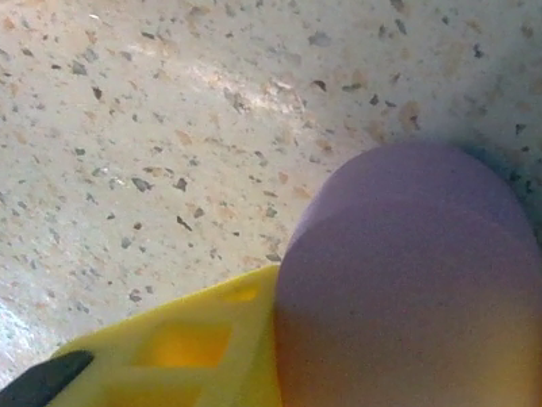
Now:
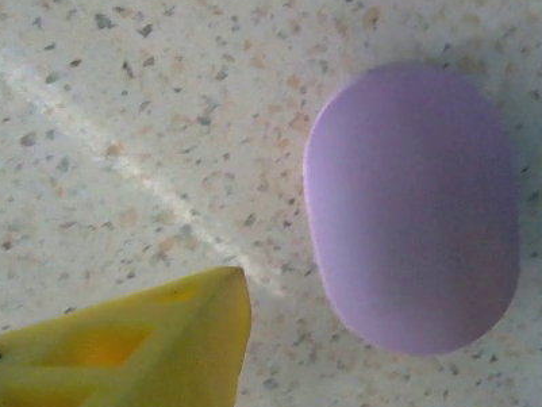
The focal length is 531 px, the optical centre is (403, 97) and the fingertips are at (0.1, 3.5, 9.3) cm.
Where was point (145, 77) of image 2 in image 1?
[201, 228]
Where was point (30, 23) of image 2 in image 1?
[85, 199]
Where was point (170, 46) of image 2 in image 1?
[210, 194]
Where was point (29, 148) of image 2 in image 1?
[139, 302]
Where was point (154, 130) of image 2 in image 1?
[232, 273]
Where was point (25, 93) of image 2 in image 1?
[112, 260]
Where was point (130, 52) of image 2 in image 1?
[177, 207]
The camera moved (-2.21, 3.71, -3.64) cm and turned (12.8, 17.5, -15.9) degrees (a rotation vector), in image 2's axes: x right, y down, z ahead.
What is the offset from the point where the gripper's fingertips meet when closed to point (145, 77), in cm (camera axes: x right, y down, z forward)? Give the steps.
In image 1: (201, 228)
Lens distortion: small
Without the rotation = (201, 228) rotated by (-12.8, -17.5, 15.9) degrees = (-104, 298)
Parallax in x = -104 - 145 = -249 px
Pixels from centre = -104 - 403 = -507 px
Depth = (focal length * move right - pixels from centre * move ahead) / parallax = (531 * (-2.21) - (-507) * (-3.64)) / (-249) = (-1173.51 - 1845.48) / (-249) = -3018.99 / (-249) = 12.1 cm
Right of the camera = (x - centre x) * depth / focal length = (145 - 403) * 12.1 / 531 = -5.9 cm
Down from the camera = (y - centre y) * depth / focal length = (77 - 97) * 12.1 / 531 = -0.5 cm
From the fingertips = (right, down, depth) - fingertips = (-5.9, -0.5, 12.1) - (0.1, 3.5, 9.3) = (-6.0, -4.0, 2.8) cm
Is that point where the fingertips would close? no
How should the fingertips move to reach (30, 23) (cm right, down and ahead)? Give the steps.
In image 1: (85, 199)
Lens distortion: small
Without the rotation = (85, 199) rotated by (-12.8, -17.5, 15.9) degrees = (-272, 225)
Parallax in x = -272 - 30 = -302 px
Pixels from centre = -272 - 403 = -675 px
Depth = (focal length * move right - pixels from centre * move ahead) / parallax = (531 * (-2.21) - (-675) * (-3.64)) / (-302) = (-1173.51 - 2457) / (-302) = -3630.51 / (-302) = 12.0 cm
Right of the camera = (x - centre x) * depth / focal length = (30 - 403) * 12.0 / 531 = -8.4 cm
Down from the camera = (y - centre y) * depth / focal length = (23 - 97) * 12.0 / 531 = -1.7 cm
From the fingertips = (right, down, depth) - fingertips = (-8.4, -1.7, 12.0) - (0.1, 3.5, 9.3) = (-8.5, -5.2, 2.7) cm
Is that point where the fingertips would close? no
